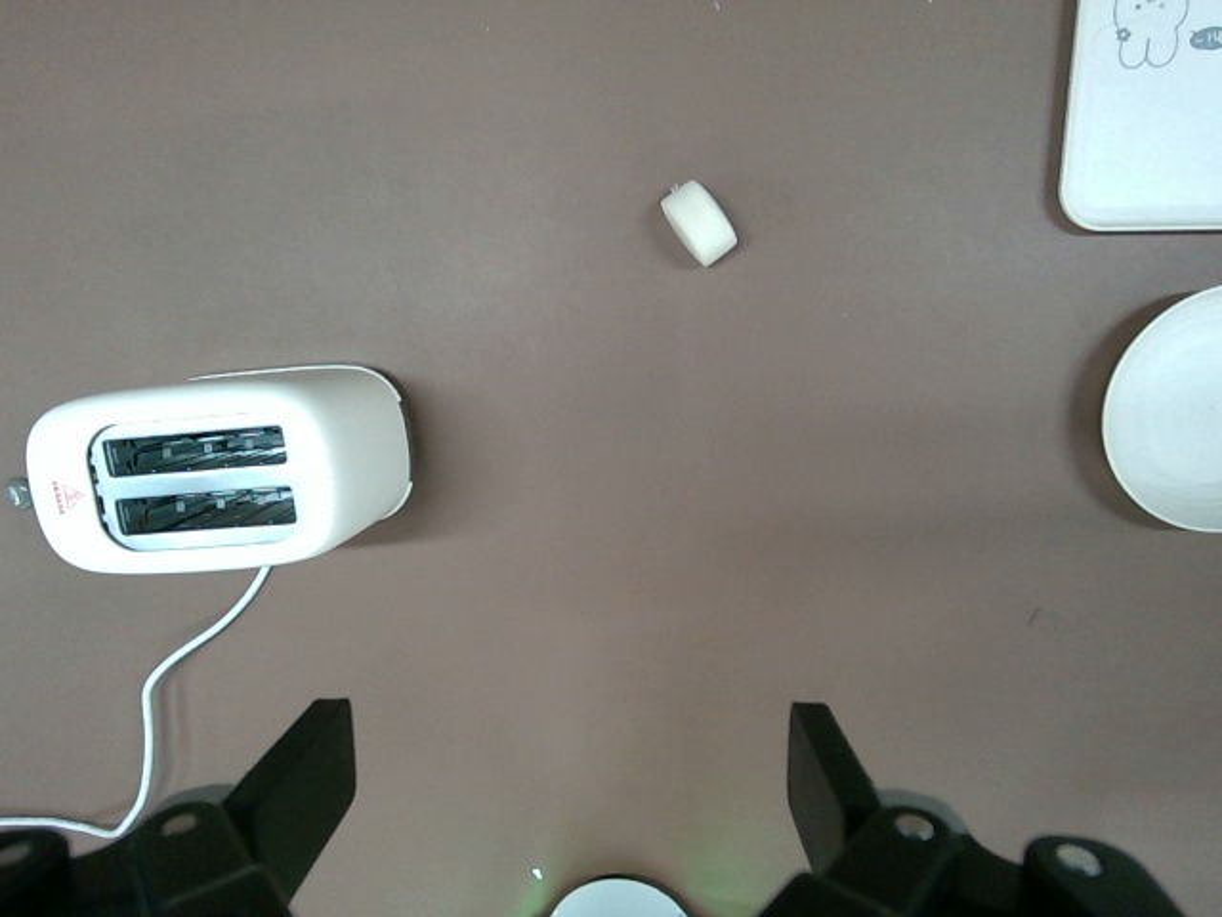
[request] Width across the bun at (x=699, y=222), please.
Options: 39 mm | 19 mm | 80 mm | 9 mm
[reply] 39 mm
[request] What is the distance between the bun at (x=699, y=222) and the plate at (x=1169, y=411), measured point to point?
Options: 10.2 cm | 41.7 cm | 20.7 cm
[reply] 41.7 cm
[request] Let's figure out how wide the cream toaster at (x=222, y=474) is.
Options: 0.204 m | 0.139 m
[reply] 0.139 m
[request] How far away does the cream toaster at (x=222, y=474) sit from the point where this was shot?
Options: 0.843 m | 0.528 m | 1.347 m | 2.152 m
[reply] 0.528 m
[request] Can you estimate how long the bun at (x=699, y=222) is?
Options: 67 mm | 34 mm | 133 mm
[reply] 67 mm
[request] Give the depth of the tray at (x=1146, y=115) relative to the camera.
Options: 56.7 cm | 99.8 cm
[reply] 56.7 cm
